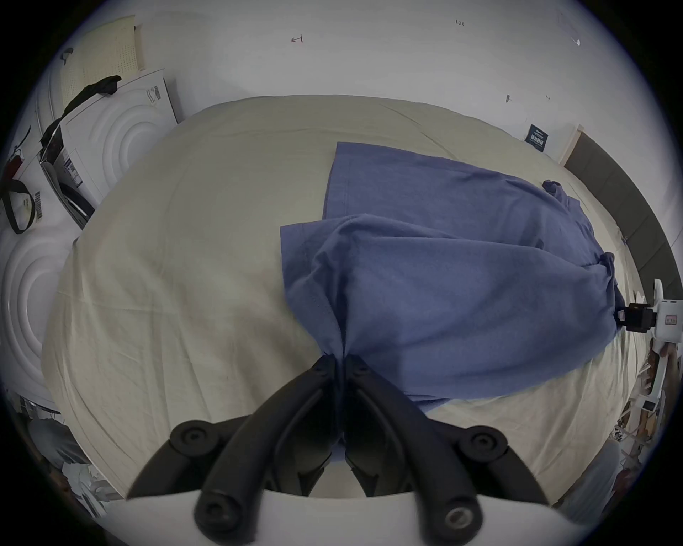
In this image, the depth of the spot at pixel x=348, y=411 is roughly 8.2 cm.
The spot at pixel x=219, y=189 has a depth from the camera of 20.4 cm.
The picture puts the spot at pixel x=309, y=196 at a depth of 19.3 cm.
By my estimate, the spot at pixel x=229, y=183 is 21.0 cm from the camera.
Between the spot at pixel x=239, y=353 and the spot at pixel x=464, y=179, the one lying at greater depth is the spot at pixel x=464, y=179.
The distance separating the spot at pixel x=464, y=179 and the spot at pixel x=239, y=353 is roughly 31.0 cm.
